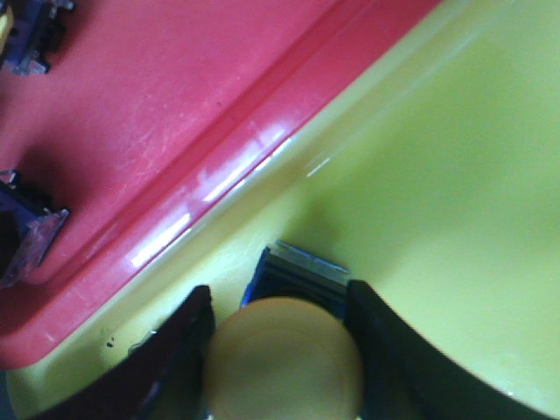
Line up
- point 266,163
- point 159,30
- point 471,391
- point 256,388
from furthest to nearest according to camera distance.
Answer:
point 159,30
point 266,163
point 256,388
point 471,391

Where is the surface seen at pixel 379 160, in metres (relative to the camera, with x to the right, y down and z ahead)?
(0.037, -0.018, 0.159)

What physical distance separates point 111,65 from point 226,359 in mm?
119

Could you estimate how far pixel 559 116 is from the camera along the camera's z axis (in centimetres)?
14.9

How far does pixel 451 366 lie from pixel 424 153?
96mm

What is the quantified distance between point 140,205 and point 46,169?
4.9 cm

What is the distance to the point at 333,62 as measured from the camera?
124mm

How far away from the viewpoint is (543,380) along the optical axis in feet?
0.570

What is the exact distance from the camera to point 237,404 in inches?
3.83

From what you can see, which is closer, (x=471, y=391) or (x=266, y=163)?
(x=471, y=391)

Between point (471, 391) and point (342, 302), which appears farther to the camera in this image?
point (342, 302)

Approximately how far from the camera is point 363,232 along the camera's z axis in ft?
0.550

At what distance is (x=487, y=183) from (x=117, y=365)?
136 millimetres

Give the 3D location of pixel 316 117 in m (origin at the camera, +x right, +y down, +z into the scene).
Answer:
(0.011, -0.028, 0.130)

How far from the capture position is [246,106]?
0.140 meters

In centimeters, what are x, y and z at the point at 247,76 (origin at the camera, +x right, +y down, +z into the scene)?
(-1.2, -4.8, 15.5)

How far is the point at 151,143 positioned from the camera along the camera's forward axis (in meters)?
0.166

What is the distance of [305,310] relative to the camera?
105 millimetres

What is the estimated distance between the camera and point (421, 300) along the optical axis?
172 mm

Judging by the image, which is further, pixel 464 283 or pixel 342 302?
pixel 464 283

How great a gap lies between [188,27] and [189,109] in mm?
29

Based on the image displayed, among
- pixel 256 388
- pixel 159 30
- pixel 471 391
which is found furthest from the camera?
pixel 159 30

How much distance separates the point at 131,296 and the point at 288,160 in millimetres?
79
